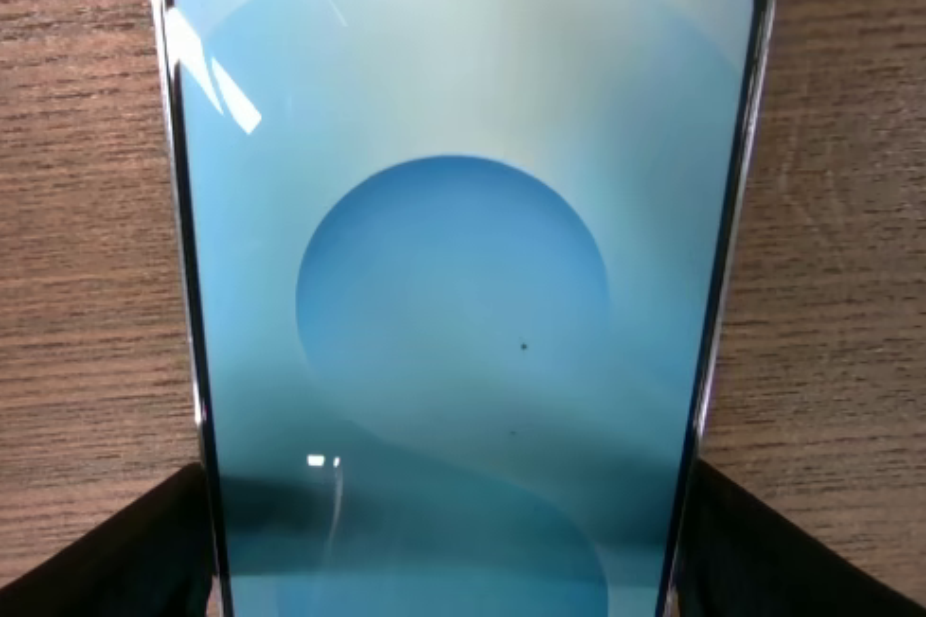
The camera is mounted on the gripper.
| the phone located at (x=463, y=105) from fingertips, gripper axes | right 0 centimetres / up 6 centimetres / forward 0 centimetres |
